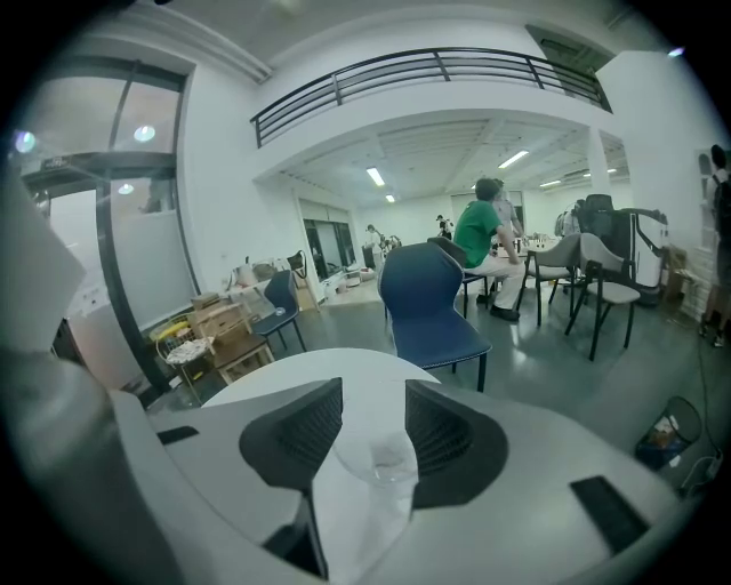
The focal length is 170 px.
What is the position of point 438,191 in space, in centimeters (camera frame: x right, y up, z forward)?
(219.2, 328.1, 481.0)

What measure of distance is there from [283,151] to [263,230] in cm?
132.6

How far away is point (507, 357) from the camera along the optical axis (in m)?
1.040

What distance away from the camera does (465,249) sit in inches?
55.75

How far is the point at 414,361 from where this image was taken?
2.133 ft

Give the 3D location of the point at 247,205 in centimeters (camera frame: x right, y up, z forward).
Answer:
(-196.3, 144.1, 226.2)

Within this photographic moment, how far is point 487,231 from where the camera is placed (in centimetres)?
125.8

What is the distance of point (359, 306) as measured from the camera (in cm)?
282.7

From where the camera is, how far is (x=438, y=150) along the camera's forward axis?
2.884 metres

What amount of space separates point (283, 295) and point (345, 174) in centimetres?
351.3

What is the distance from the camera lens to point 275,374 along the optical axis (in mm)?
355

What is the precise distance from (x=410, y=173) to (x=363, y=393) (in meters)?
5.278

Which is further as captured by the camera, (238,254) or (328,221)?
(328,221)

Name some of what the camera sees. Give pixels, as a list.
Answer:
- clear glass cup (386, 466)

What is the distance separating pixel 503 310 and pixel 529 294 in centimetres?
85.2

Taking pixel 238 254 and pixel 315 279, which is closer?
pixel 238 254

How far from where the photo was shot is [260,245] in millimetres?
2556
